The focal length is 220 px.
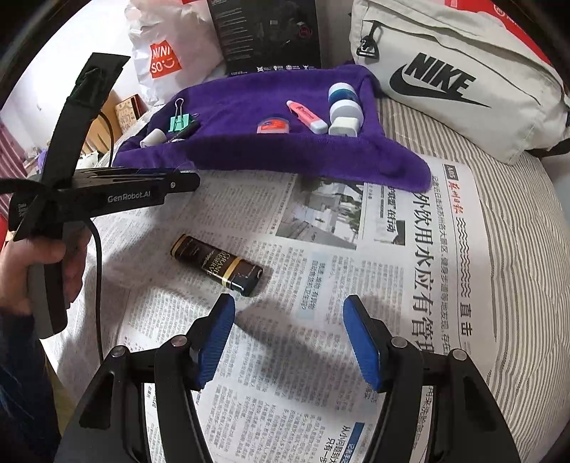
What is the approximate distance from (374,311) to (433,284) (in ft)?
0.16

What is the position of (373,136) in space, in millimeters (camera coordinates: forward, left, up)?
(150, -66, 84)

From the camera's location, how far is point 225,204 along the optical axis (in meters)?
0.19

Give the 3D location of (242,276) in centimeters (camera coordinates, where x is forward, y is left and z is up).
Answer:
(13.8, 3.0, -2.2)

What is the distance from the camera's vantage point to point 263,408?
102 millimetres

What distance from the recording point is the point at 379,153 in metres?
0.15

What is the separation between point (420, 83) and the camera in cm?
19.2

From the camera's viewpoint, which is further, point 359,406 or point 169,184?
point 169,184

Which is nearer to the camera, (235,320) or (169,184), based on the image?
(235,320)

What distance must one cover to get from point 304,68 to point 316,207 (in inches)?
13.78

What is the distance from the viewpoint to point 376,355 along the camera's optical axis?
6.8 centimetres

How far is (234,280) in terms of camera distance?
0.14m

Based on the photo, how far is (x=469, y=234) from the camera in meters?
0.13

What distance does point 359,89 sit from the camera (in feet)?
0.77

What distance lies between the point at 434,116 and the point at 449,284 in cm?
24.7

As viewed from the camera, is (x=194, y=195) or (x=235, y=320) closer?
(x=235, y=320)

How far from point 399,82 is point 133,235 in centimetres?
38.2

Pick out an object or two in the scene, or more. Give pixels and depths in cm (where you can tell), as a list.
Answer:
- striped bedspread [517, 249]
- dark brown tube [217, 265]: 14.4 cm
